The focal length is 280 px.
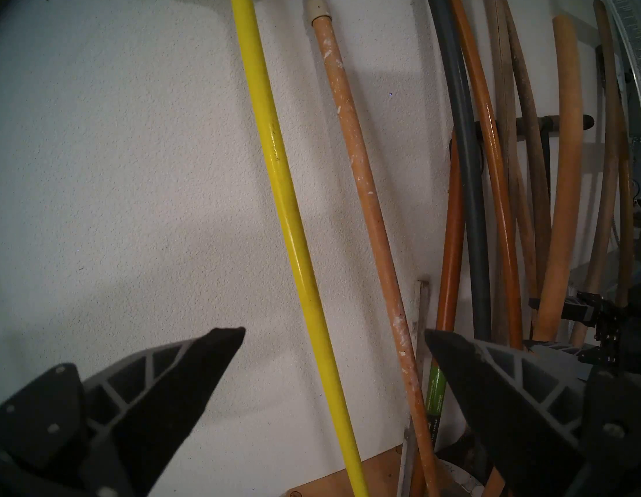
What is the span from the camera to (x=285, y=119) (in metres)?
0.382

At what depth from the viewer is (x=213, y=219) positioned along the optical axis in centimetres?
38.5

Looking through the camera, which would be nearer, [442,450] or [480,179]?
[480,179]

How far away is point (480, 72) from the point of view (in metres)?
0.374

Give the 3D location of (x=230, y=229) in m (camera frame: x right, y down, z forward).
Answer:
(-0.127, -0.027, 0.396)

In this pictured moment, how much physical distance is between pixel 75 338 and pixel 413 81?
2.109 ft

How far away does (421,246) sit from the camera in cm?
50.1

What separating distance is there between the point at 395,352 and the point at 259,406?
277 mm

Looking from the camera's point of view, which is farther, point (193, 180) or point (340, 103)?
point (193, 180)

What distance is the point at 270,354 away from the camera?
46.1 cm

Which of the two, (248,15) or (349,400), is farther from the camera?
(349,400)

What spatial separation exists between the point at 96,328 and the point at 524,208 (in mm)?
711

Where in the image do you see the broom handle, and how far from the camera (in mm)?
[287, 198], 291 mm

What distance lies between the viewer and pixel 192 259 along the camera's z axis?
0.389 meters

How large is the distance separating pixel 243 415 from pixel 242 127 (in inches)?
18.53

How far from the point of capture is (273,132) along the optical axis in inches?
11.31

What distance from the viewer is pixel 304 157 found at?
1.319ft

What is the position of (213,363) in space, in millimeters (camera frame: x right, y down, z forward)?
(-35, 38, 90)

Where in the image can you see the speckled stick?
(367,198)
